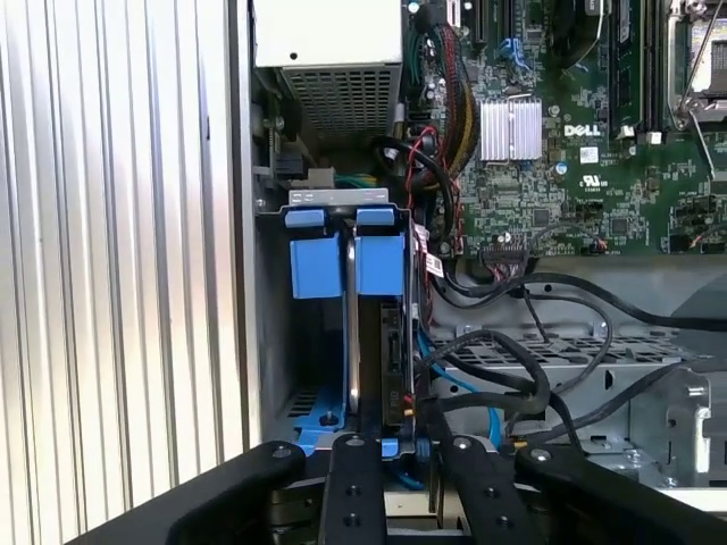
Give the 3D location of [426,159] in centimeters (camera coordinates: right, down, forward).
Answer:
(3.7, -6.8, 25.7)

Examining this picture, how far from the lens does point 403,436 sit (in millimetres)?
206

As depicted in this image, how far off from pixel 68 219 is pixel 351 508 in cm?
37.2

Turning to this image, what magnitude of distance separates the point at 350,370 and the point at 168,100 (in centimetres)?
27.7

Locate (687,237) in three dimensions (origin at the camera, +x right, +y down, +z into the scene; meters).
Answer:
(0.237, -0.030, 0.324)

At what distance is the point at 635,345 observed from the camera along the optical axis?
305 mm

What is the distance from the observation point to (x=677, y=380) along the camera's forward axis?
0.215m

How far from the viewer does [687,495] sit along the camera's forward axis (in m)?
0.190

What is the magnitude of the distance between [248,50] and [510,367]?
0.206m

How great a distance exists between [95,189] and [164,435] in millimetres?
205

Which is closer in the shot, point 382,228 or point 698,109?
point 382,228

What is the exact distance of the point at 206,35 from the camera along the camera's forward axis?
13.90 inches

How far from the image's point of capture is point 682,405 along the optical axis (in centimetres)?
20.9

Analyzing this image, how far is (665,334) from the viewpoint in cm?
32.9

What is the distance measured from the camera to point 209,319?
35.9 centimetres

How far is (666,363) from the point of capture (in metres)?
0.253

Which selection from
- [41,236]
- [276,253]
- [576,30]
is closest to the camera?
[276,253]

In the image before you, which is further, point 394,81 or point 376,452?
point 394,81

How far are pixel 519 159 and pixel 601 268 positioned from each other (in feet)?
0.354

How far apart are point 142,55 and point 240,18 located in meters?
0.220

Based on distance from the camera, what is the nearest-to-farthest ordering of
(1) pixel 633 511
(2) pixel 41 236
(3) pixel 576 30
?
1. (1) pixel 633 511
2. (3) pixel 576 30
3. (2) pixel 41 236

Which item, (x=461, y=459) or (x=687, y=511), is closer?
(x=687, y=511)

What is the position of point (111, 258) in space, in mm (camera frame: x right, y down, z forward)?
(-200, -16, 357)
